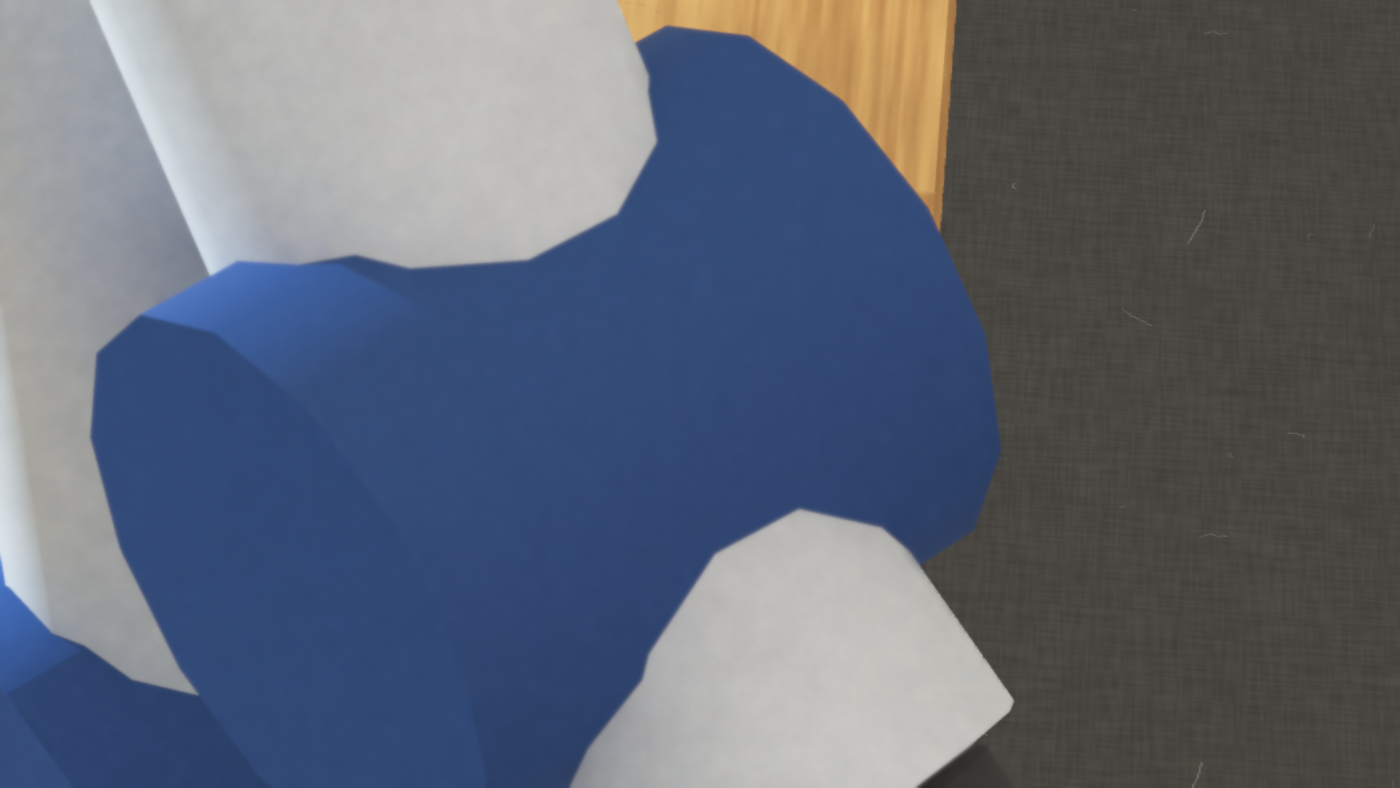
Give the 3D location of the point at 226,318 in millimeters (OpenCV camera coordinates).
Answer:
(-64, -10, 619)

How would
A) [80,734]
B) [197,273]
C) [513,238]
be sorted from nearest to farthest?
[513,238]
[197,273]
[80,734]

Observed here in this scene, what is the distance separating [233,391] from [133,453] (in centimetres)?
4.1

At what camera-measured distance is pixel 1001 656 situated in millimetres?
2169

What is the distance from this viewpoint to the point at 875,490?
0.648 m

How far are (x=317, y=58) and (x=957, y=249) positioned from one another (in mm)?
1772

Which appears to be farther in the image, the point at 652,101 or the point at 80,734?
the point at 80,734

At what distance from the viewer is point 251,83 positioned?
0.625 m

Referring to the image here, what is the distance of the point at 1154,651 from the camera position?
2172 millimetres

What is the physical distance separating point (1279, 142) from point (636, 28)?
4.230 ft

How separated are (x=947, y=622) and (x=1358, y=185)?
1806 mm

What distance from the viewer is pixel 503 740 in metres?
0.615

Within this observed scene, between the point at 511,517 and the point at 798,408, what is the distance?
0.049m

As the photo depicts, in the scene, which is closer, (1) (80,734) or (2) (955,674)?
(2) (955,674)

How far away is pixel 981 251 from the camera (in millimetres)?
2382

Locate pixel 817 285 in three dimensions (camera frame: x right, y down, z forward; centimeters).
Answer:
(1.6, -1.5, 63.7)

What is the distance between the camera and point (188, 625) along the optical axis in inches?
26.34

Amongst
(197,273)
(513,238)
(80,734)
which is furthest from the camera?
(80,734)

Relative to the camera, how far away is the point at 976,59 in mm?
2499

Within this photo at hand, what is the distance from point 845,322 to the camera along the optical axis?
0.639 meters

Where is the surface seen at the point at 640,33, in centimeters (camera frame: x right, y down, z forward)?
(-1.6, -9.5, 120.1)

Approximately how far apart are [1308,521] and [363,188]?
1.652m
